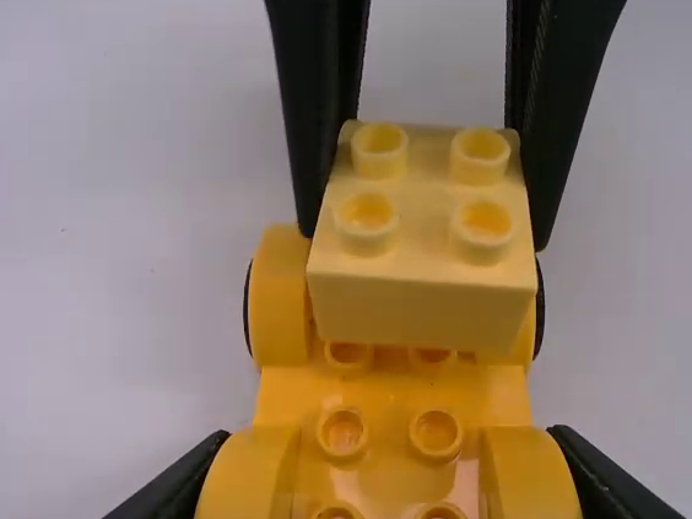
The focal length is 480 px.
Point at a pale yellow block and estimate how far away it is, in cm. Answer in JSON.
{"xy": [421, 261], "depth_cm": 6.9}
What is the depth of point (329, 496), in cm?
8.2
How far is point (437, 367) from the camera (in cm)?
9.2
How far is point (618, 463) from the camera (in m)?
0.10
